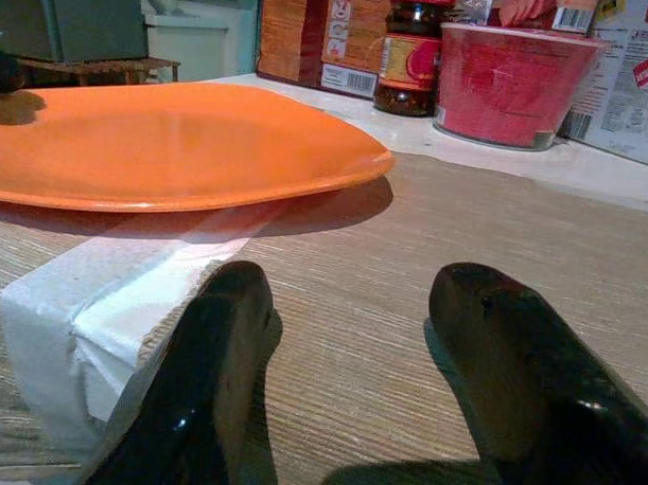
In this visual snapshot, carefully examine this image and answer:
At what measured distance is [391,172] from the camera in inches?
9.79

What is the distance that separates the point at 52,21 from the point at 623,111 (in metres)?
1.432

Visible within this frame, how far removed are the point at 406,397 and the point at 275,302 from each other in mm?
45

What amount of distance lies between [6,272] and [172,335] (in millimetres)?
78

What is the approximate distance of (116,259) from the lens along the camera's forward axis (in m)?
0.131

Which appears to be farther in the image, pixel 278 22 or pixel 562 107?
pixel 278 22

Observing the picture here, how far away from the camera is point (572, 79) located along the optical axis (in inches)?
12.95

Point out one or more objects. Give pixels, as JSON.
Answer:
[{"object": "plate", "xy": [160, 141]}]

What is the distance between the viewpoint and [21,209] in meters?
0.152

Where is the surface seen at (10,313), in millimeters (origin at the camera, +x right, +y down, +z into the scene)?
(-83, 19, 112)

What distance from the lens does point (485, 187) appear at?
0.244 metres

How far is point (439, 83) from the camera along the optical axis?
0.384 metres

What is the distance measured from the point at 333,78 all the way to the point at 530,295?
45.9 cm

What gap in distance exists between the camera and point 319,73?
0.498 metres

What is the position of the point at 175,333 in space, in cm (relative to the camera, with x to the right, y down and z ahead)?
(-2.6, 1.6, 7.4)

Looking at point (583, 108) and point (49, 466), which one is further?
point (583, 108)

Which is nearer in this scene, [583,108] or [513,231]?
[513,231]

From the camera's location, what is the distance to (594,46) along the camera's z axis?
0.315 metres
